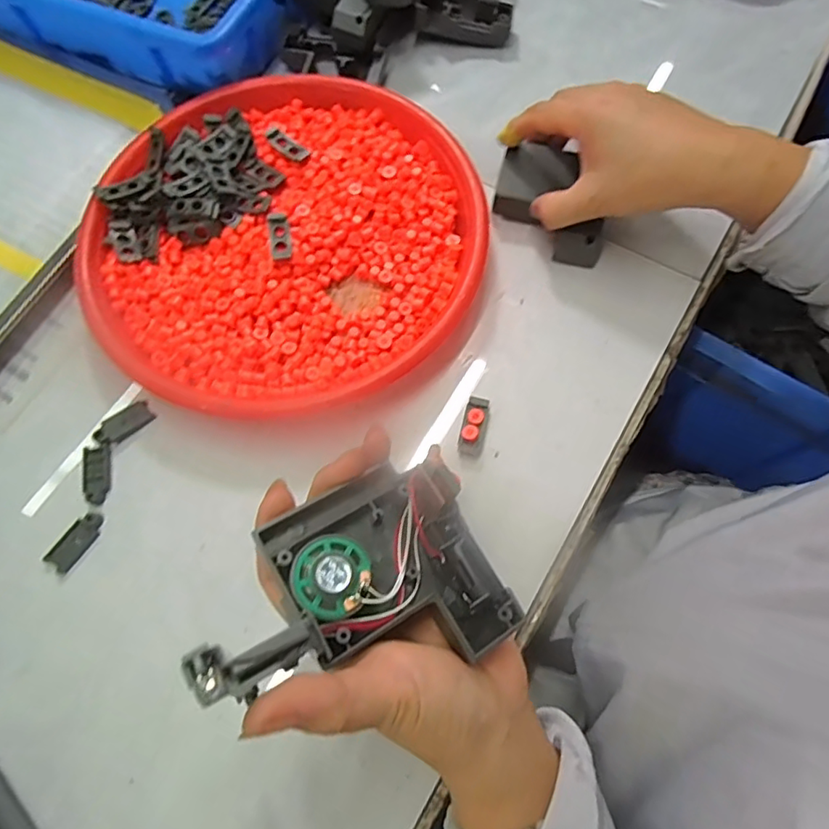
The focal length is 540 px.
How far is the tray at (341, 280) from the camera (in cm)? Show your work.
Edge pixels: (76, 246), (489, 246)
True span ≈ 27.0 cm
Apparent span = 489 - 76 = 413 px
Distance = focal length * true span / apparent span = 540 * 27.0 / 413 = 35.3 cm
